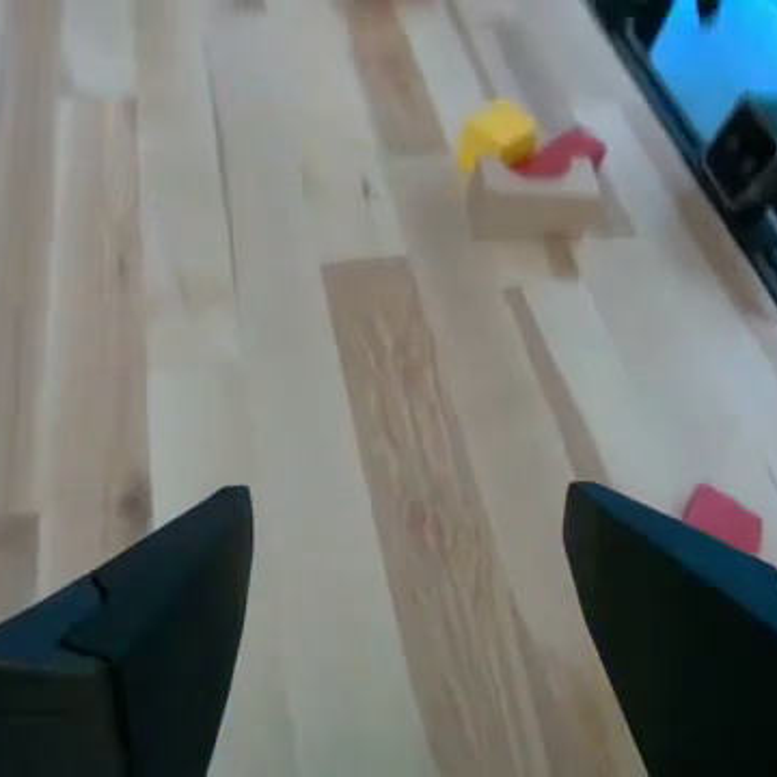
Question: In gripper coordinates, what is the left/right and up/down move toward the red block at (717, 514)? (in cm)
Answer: 14.6 centimeters right, then 9.1 centimeters down

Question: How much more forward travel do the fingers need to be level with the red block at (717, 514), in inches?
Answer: 6.4 inches

